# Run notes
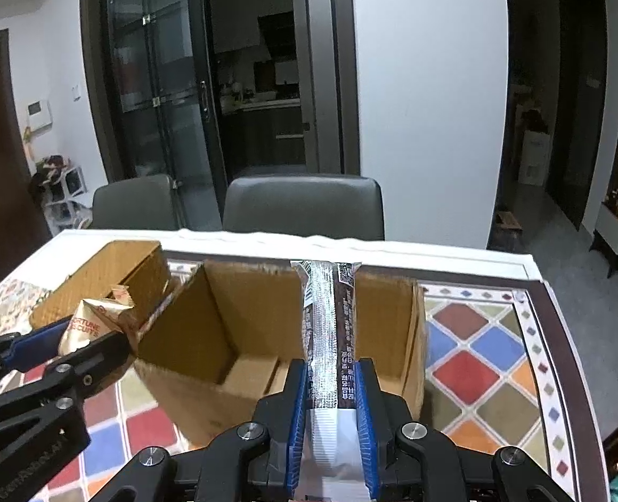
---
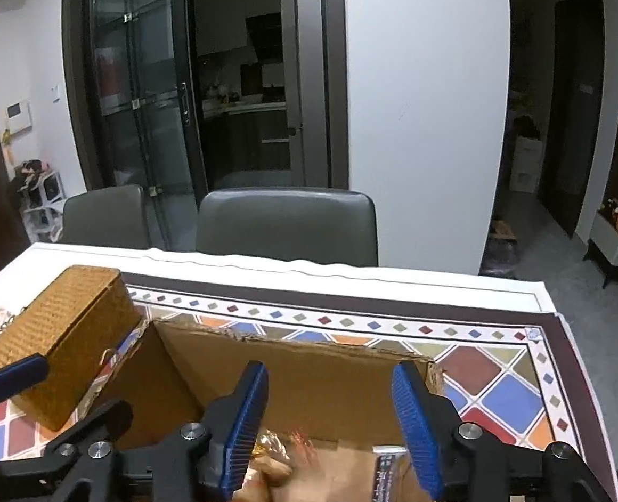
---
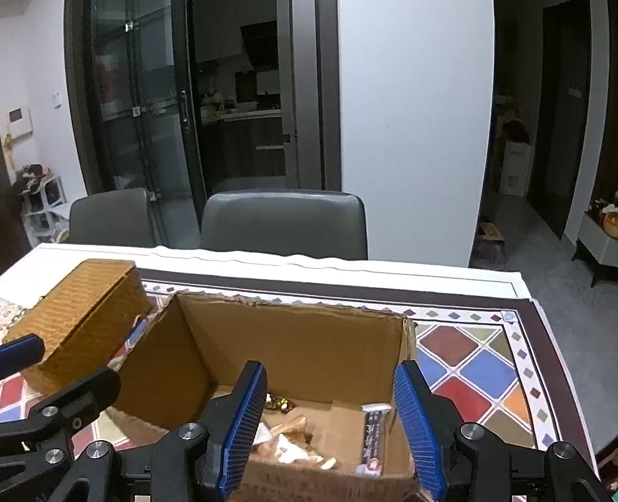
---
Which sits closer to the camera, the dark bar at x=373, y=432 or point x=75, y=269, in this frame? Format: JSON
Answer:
{"estimate": "dark bar at x=373, y=432"}
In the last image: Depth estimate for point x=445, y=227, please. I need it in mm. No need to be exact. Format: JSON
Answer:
{"estimate_mm": 1329}
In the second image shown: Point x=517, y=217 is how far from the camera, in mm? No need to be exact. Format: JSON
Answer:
{"estimate_mm": 2358}
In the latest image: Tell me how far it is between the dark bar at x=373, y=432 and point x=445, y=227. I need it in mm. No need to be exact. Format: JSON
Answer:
{"estimate_mm": 1202}
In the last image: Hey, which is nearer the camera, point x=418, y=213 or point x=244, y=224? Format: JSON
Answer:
{"estimate": "point x=244, y=224"}
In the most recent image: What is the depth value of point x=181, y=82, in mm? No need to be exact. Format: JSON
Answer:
{"estimate_mm": 1353}
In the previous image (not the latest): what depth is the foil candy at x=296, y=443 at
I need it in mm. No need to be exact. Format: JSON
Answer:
{"estimate_mm": 287}
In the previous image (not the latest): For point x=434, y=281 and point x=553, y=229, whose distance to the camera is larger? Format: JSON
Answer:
{"estimate": "point x=553, y=229"}
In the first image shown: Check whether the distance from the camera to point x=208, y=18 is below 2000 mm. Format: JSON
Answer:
{"estimate": true}
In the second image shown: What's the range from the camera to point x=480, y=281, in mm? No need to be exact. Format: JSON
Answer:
{"estimate_mm": 509}
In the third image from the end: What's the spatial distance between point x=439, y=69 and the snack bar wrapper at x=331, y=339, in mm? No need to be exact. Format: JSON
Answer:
{"estimate_mm": 1265}
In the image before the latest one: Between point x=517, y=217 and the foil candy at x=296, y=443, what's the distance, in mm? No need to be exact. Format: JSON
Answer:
{"estimate_mm": 2757}
